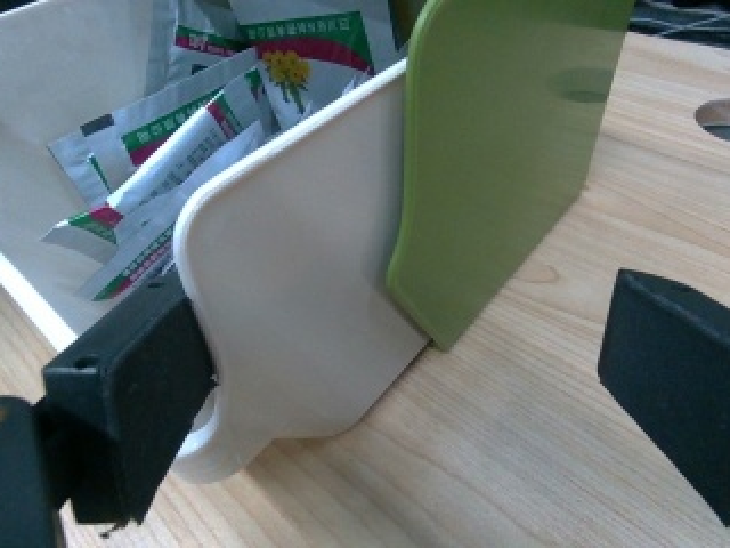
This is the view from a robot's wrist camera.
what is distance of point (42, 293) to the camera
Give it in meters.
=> That's 0.141m.
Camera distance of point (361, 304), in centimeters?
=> It's 12.5cm away.
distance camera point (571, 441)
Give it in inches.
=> Point (571, 441) sits about 6.4in away.
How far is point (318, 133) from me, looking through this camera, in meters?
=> That's 0.079m.
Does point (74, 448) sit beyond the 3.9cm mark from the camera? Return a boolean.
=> True
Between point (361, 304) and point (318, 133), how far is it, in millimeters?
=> I get 56mm.
